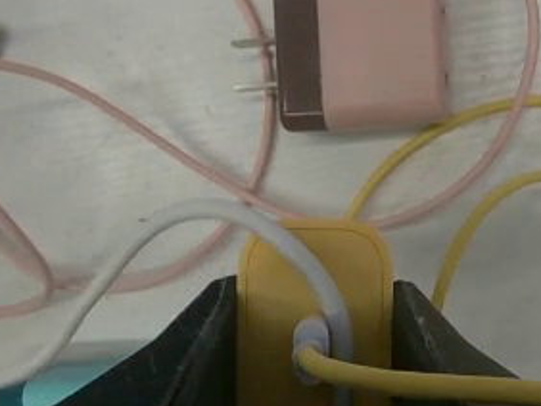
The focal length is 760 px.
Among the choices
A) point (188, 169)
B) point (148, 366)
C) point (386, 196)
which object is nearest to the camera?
point (148, 366)

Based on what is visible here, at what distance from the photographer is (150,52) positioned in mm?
245

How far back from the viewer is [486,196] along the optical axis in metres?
0.21

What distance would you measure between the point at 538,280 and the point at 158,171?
12.2cm

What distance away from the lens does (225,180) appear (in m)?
0.23

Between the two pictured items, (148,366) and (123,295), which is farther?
(123,295)

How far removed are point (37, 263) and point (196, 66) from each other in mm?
79

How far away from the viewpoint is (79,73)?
0.833 feet

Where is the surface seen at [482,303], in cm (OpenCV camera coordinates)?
(6.1, 2.9, 21.3)

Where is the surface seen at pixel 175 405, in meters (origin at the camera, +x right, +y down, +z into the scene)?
(-0.011, 0.023, 0.086)

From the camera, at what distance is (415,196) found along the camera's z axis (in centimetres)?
21.9

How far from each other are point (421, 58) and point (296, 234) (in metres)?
0.08

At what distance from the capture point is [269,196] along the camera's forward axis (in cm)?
23.4

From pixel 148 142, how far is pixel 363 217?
74 mm

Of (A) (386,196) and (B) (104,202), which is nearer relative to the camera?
(A) (386,196)

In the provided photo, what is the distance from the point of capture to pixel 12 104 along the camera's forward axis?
26.2cm

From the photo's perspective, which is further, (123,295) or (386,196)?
(123,295)

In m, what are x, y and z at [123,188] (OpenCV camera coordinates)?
(-0.047, -0.005, 0.250)

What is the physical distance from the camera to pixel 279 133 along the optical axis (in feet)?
0.76

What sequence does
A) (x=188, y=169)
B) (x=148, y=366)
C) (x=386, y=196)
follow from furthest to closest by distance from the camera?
(x=188, y=169) > (x=386, y=196) > (x=148, y=366)

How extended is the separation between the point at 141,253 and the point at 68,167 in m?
0.04

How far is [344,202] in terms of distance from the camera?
0.23m
